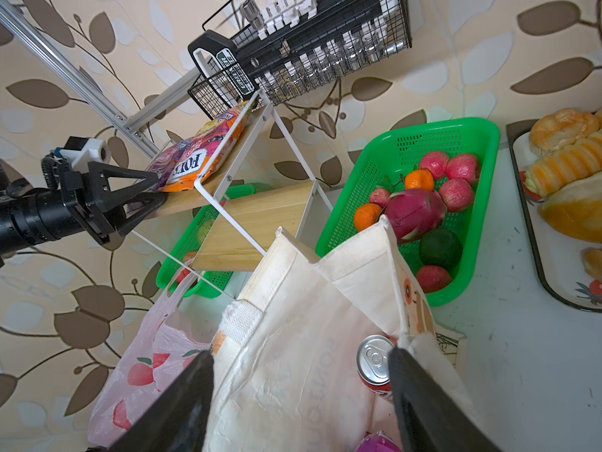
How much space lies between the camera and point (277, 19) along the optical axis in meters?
0.338

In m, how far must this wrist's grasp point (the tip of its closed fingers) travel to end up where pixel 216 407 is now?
0.217

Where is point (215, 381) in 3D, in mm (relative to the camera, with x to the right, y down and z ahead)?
(-84, 144, 256)

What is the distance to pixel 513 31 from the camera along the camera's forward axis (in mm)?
411

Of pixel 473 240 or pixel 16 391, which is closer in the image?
pixel 473 240

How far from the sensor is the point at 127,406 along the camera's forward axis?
565 millimetres

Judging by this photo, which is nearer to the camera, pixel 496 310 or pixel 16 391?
pixel 496 310

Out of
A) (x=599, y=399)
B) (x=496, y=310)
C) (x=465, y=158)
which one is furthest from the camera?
(x=465, y=158)

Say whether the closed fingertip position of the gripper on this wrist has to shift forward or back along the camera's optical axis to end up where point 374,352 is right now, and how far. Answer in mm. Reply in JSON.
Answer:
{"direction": "forward", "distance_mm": 228}

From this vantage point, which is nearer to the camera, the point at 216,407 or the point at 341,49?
the point at 216,407

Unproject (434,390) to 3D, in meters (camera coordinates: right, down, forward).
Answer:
(0.035, 0.041, 0.068)

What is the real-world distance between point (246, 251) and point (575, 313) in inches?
19.82

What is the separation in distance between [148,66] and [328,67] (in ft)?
1.729

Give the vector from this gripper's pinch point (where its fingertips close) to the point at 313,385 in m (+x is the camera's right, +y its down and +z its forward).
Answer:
(0.017, 0.141, 0.230)

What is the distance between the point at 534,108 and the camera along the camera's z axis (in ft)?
1.596

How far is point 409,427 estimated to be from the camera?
6.3 centimetres

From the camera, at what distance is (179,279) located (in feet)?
2.447

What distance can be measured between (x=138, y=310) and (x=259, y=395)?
68.9 centimetres

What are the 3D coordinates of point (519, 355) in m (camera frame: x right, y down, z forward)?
(0.289, 0.160, 0.336)

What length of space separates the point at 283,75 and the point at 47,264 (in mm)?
719

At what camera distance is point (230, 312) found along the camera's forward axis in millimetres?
261

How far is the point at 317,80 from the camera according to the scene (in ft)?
1.283

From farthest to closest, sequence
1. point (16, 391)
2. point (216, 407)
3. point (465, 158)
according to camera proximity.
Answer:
point (16, 391) > point (465, 158) > point (216, 407)

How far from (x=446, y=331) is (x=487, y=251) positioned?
0.483 ft

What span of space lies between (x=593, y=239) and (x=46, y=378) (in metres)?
1.096

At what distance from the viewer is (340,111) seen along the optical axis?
59.2cm

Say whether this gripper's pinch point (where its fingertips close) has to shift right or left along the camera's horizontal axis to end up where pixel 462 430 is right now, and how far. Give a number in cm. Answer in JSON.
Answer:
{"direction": "right", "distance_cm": 3.6}
